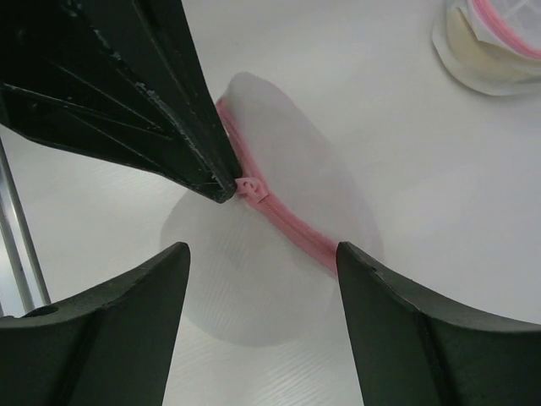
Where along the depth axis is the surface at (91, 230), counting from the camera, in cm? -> 35.6cm
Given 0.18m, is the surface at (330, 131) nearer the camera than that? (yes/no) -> no
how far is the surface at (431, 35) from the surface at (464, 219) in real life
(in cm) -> 24.5cm
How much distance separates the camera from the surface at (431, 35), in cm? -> 42.9cm
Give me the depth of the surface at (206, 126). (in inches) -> 4.4in
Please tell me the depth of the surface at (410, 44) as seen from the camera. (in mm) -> 424mm
